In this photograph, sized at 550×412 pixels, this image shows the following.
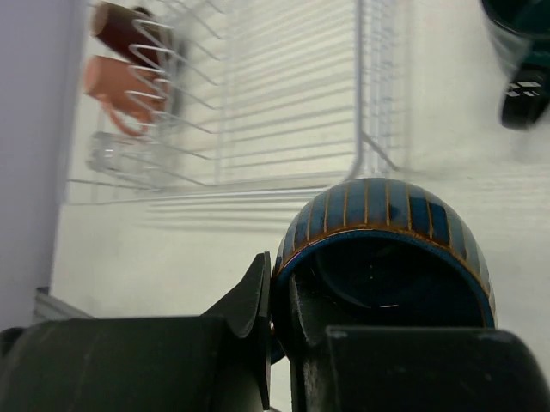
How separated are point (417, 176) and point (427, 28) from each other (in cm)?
12.2

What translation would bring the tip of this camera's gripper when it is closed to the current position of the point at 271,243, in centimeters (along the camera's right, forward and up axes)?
(-1.0, 19.9, -1.5)

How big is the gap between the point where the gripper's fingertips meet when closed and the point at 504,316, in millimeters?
175

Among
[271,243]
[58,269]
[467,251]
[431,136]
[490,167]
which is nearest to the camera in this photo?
[467,251]

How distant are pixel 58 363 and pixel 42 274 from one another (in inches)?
33.82

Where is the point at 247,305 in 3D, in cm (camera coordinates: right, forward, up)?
(-0.9, 8.7, -2.5)

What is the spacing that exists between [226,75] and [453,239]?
1.263ft

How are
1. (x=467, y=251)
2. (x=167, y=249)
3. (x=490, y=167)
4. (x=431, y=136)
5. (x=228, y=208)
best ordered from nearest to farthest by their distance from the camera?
(x=467, y=251) < (x=490, y=167) < (x=431, y=136) < (x=228, y=208) < (x=167, y=249)

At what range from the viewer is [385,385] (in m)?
0.030

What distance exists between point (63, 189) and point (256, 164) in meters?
0.568

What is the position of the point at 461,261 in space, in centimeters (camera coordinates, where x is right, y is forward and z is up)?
(5.2, 9.7, -1.4)

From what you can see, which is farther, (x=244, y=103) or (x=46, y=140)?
(x=46, y=140)

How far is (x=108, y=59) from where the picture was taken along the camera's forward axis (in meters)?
0.399

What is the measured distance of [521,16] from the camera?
22.6 centimetres

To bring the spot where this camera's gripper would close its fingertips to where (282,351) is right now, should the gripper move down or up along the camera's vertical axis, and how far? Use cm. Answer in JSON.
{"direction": "down", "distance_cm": 2.9}

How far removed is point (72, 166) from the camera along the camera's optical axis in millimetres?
688

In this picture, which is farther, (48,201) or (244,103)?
(48,201)

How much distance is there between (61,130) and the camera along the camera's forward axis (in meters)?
0.735

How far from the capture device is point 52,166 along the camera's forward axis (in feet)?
2.378

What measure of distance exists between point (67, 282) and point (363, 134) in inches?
24.83

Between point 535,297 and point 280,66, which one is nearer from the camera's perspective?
point 535,297

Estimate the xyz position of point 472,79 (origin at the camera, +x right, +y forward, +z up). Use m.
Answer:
(0.142, 0.249, 0.098)

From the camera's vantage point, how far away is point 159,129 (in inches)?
19.74

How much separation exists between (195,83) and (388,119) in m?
0.287

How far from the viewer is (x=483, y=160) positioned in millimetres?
239

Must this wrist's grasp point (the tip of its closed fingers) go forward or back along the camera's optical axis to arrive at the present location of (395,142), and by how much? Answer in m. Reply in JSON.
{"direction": "forward", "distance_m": 0.130}

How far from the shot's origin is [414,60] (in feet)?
0.907
